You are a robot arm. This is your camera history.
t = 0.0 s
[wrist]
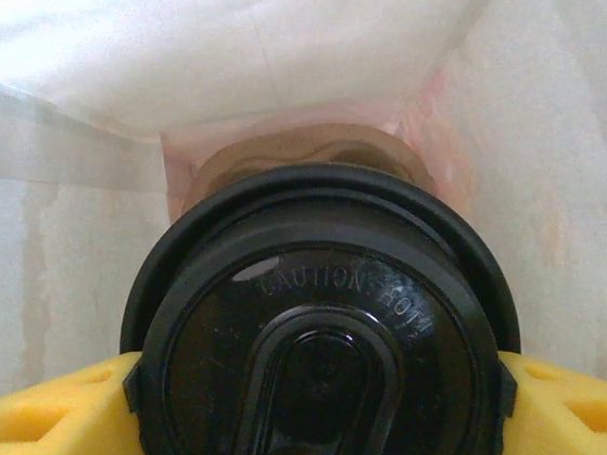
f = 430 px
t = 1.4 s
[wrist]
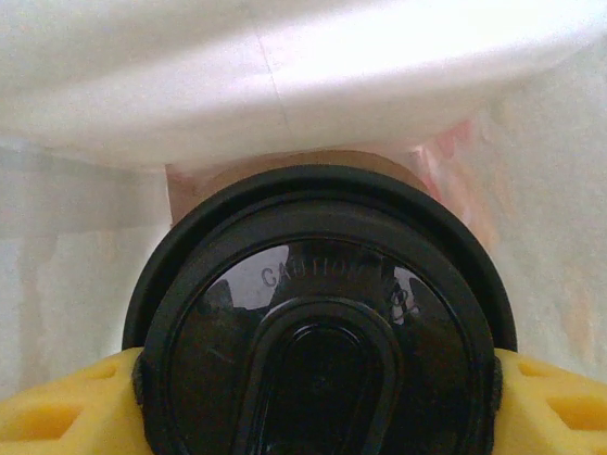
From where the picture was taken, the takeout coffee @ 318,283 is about 8.2 cm away.
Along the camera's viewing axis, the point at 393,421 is 8.5 cm out.
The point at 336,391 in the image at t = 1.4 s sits 8.3 cm from the camera.
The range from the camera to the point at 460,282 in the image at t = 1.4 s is 8.1 cm.
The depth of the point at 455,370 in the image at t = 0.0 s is 8.2 cm.
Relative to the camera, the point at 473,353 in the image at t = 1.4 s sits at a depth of 8.2 cm.
